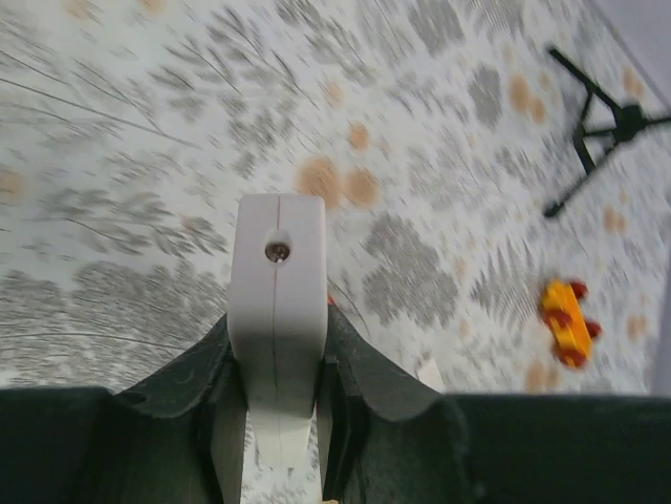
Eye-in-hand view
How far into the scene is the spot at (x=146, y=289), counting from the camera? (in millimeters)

249

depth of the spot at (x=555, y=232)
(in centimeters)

54.9

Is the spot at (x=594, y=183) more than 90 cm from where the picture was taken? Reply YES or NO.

NO.

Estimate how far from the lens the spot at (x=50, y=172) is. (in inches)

8.6

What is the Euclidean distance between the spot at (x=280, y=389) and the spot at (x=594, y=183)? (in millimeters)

624

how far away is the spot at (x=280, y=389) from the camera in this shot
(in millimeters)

111

